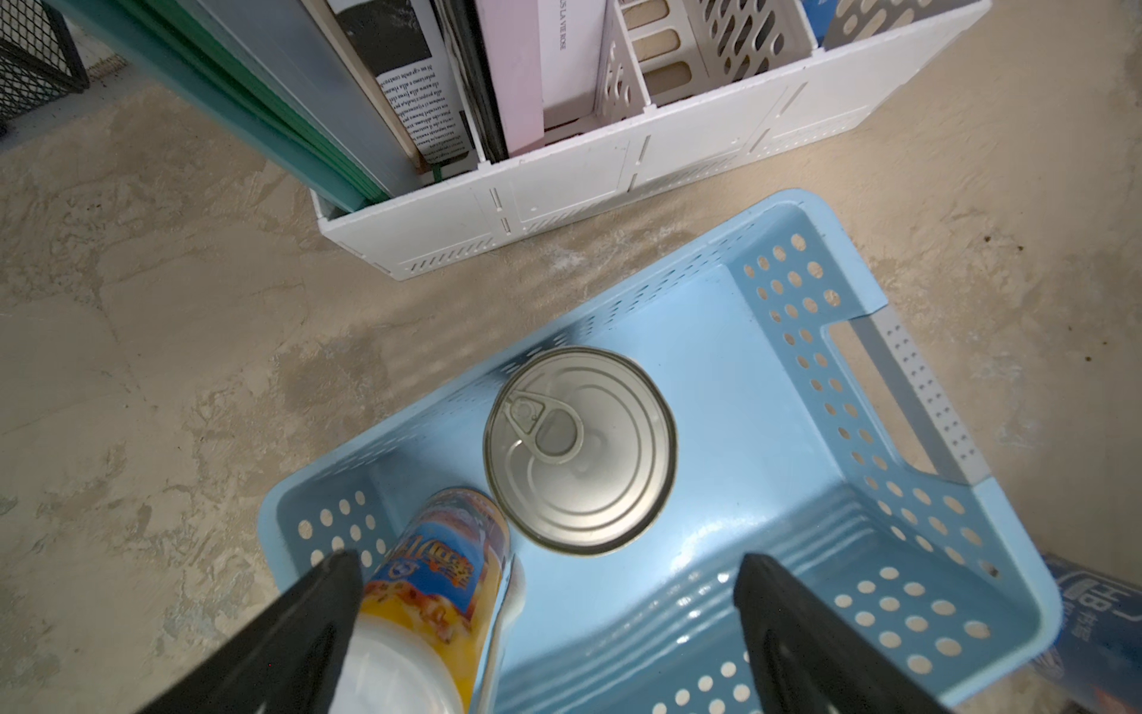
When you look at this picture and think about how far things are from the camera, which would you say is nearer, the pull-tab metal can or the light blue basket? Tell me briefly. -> The pull-tab metal can is closest.
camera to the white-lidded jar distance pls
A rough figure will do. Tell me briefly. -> The depth is 7 inches.
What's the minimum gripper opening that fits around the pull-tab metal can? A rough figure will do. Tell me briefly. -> Roughly 3 inches.
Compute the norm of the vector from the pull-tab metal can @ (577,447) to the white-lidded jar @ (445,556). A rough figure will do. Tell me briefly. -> Straight line: 3 inches.
